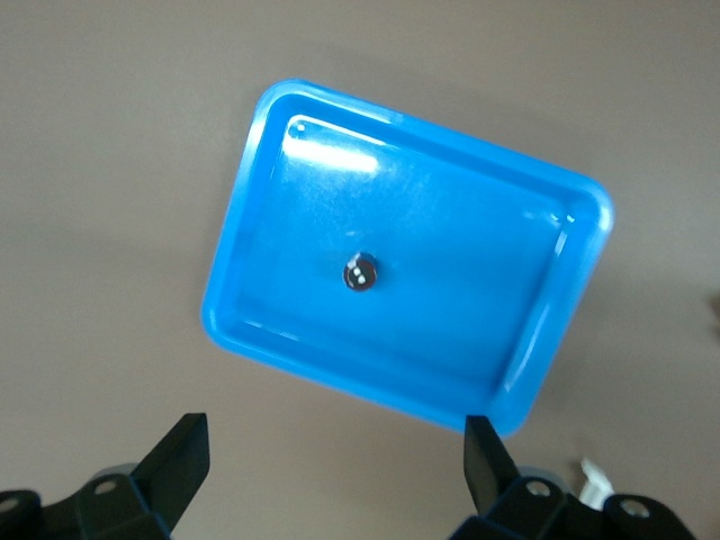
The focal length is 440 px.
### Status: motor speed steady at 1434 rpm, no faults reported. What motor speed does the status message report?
1434 rpm.

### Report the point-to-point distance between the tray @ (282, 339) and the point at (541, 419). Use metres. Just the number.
0.282

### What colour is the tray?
The tray is bright blue.

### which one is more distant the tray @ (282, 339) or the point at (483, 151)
tray @ (282, 339)

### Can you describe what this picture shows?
A shallow rectangular tray with a small, dark, shiny round object in it sits on a plain surface, with two black gripper fingers at the bottom edge.

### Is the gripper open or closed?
It is open.

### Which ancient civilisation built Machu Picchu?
The Inca civilisation built Machu Picchu.

